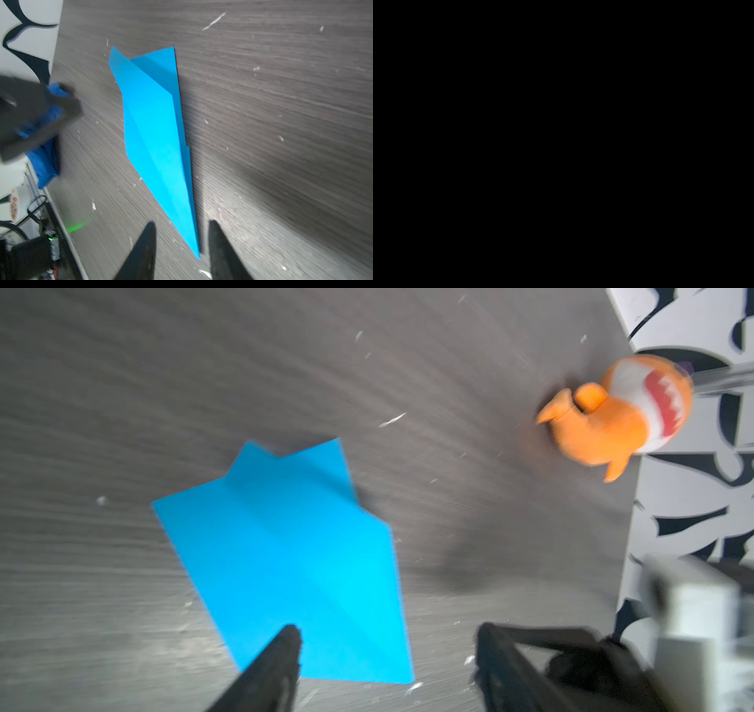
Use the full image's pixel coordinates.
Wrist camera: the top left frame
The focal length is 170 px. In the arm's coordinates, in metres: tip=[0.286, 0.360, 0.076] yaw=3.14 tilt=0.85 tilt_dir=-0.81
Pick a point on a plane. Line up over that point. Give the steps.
Plane: at (156, 137)
Where the gripper would land: (224, 202)
Offset right in the picture ≈ -0.057 m
Offset up in the picture ≈ 0.053 m
Picture right, in the arm's axes = (cos(yaw), sin(yaw)) = (cos(3.14), sin(3.14)) = (-1.000, 0.002)
Picture up, in the arm's axes = (-sin(yaw), cos(yaw)) = (-0.002, -1.000)
Move = offset right × picture right + offset up × picture up = -0.057 × (-1.000, 0.002) + 0.053 × (-0.002, -1.000) = (0.057, -0.053) m
Goal = tip + move = (0.286, 0.360) + (0.057, -0.053) = (0.343, 0.307) m
Distance to move = √(0.057² + (-0.053)²) = 0.078 m
Lined up already (within 0.02 m)? 0.078 ≥ 0.02, so no
